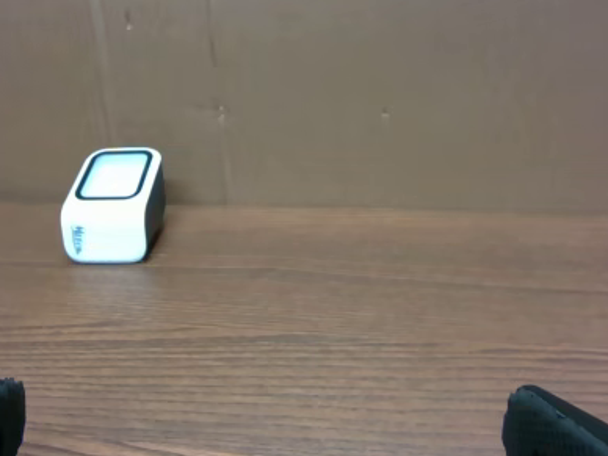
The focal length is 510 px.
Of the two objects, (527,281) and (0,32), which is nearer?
(527,281)

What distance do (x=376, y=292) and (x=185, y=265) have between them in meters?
0.192

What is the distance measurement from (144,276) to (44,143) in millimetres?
286

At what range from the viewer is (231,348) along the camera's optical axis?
0.394 m

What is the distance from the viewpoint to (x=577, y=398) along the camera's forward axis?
1.133 ft

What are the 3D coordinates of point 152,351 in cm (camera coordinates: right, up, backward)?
(-11.8, -9.7, -39.0)

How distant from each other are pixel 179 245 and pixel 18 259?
0.175 meters

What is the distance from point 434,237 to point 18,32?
546mm

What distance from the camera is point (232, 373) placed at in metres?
0.368

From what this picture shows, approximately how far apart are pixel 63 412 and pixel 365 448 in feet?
0.662

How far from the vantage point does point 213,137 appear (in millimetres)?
611

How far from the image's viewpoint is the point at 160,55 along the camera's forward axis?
577 millimetres

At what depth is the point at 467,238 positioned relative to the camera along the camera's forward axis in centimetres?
55.0

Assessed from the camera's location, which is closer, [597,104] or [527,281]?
[527,281]

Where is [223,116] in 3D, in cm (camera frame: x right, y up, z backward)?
(-9.7, 13.3, -59.9)

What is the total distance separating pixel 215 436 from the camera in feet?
1.041

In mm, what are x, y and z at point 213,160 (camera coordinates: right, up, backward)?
(-112, 84, -624)

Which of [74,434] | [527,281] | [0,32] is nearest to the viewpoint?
[74,434]

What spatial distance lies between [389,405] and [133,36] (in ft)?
1.579

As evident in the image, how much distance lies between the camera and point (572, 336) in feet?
1.323

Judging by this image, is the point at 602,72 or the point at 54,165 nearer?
the point at 602,72

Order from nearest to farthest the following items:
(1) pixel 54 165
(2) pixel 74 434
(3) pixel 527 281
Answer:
(2) pixel 74 434, (3) pixel 527 281, (1) pixel 54 165

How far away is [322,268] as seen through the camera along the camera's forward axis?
1.643 ft
